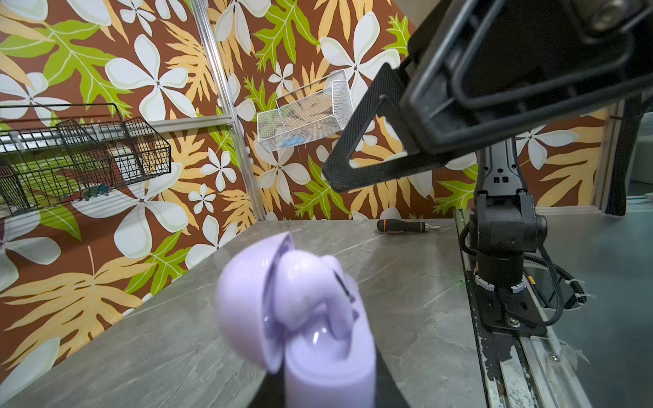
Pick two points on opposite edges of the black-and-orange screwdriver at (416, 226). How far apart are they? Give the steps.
Real size ≈ 15.7 cm
Opposite edges: (377, 226), (439, 226)
Apparent size = 439 - 377 = 62 px
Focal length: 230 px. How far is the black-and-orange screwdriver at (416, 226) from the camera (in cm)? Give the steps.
Distance = focal length * real size / apparent size = 230 * 15.7 / 62 = 58.2 cm
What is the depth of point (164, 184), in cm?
66.1
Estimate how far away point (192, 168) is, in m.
0.740
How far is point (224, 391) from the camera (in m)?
0.325
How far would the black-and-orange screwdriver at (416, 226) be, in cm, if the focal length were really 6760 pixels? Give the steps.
Distance = focal length * real size / apparent size = 6760 * 15.7 / 62 = 1711.8 cm
